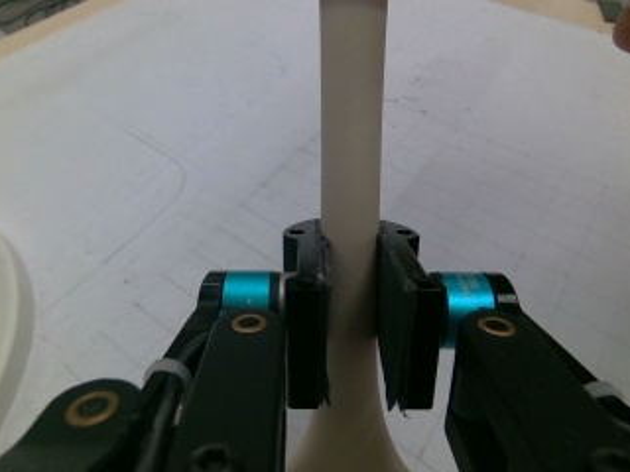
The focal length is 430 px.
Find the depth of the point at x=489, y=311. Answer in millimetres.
It's 74 millimetres away.
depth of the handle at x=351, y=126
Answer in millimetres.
Looks like 89 millimetres.
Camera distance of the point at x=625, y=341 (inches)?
8 inches or so.
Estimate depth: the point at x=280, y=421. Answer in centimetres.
About 5 centimetres from the camera.
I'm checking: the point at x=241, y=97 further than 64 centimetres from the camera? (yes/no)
No
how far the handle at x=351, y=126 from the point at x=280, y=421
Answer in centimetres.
roughly 6 centimetres
